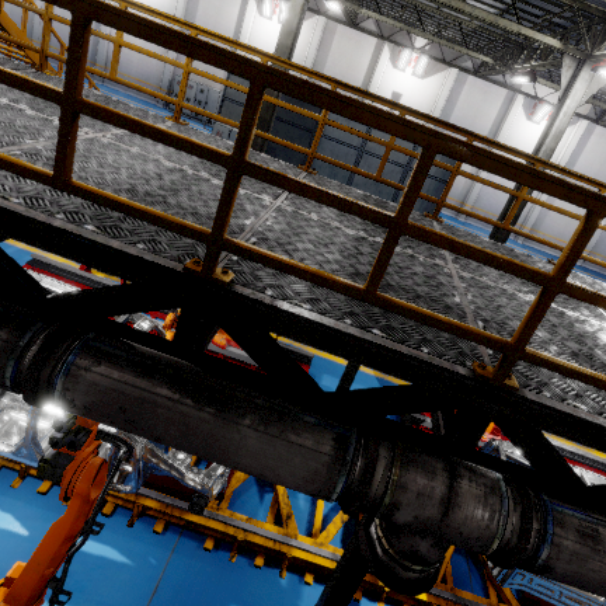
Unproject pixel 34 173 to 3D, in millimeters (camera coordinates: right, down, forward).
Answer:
(-1598, -796, 2777)

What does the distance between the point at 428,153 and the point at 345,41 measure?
2603cm

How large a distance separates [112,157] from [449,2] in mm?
10232

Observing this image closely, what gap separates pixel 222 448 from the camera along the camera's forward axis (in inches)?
109

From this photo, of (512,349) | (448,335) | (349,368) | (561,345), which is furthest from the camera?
(349,368)

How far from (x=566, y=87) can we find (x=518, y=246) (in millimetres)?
16980

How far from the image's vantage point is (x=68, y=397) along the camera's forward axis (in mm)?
2767

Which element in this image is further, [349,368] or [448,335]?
[349,368]

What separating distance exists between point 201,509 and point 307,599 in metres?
1.66

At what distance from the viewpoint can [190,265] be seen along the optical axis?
292 cm

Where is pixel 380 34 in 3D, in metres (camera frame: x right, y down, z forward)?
(4.44, -15.25, 23.64)

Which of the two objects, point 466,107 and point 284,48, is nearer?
point 284,48

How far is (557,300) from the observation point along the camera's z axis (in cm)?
489

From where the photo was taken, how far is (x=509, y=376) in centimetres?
294

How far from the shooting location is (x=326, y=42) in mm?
24301

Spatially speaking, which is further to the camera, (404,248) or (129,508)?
(129,508)

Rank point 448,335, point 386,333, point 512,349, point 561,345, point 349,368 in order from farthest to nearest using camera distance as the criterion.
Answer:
point 349,368 > point 561,345 > point 448,335 > point 386,333 > point 512,349

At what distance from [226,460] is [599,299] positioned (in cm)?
240

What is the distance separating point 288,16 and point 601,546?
1234 centimetres

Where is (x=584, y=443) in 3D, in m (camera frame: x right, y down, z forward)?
(1.90, 0.94, 2.98)

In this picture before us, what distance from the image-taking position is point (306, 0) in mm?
10798

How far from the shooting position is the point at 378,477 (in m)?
2.75

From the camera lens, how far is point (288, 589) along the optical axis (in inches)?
230
